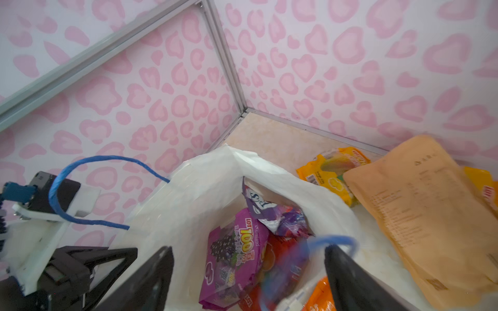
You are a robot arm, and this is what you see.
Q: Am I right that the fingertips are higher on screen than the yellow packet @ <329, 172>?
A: No
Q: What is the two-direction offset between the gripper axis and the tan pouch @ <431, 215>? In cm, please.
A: Right by 32.9 centimetres, down by 13.8 centimetres
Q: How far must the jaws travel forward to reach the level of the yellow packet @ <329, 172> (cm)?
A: 29.9 centimetres
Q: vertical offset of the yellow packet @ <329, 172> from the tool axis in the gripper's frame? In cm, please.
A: Down by 13.7 centimetres
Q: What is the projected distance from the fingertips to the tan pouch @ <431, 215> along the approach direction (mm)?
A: 166 millimetres
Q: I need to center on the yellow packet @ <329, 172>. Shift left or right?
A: Right
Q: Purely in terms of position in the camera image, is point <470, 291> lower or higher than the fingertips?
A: Lower
